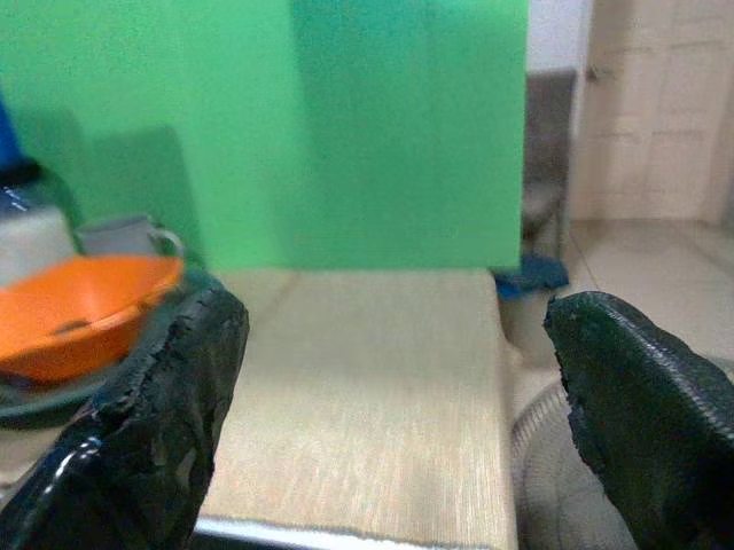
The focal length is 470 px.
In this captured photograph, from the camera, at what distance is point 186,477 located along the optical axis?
7.1cm

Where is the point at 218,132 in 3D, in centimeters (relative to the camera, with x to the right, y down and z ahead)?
(-17.1, -16.1, 53.8)

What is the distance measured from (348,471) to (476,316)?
0.680 feet

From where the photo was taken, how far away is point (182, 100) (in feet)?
1.75

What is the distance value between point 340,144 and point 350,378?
0.27 meters

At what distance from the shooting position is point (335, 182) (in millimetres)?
530

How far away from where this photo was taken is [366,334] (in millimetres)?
424

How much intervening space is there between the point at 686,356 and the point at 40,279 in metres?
0.54

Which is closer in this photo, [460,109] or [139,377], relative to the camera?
[139,377]

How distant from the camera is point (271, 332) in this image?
443 millimetres

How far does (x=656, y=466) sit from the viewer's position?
68mm

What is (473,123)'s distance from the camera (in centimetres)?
47.5

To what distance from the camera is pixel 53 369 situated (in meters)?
0.34

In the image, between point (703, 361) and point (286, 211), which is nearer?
point (703, 361)

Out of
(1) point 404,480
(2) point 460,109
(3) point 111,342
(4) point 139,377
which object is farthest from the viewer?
(2) point 460,109

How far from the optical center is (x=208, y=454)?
7.7 centimetres

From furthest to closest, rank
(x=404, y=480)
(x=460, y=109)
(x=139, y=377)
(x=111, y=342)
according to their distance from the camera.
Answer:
(x=460, y=109) → (x=111, y=342) → (x=404, y=480) → (x=139, y=377)

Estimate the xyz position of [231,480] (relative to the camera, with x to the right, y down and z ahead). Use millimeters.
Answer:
(-80, 123, 274)

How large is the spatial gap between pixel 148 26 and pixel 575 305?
0.58m

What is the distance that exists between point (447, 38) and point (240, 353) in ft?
1.45

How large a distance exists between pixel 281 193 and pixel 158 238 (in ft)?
0.53

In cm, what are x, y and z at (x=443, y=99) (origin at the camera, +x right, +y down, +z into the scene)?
(7.8, -17.5, 47.3)

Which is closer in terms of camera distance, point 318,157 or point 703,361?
point 703,361
